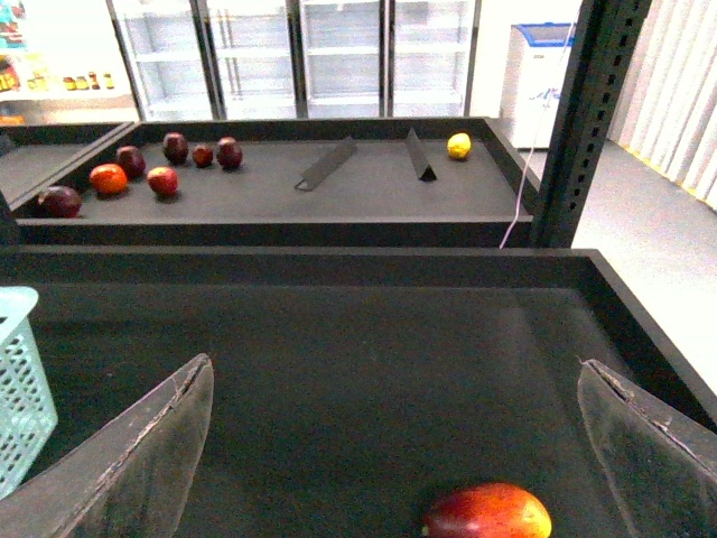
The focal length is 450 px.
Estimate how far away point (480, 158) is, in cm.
126.2
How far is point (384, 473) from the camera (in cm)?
48.6
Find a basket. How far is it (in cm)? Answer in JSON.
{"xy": [22, 371], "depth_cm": 44.6}
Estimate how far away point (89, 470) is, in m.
0.065
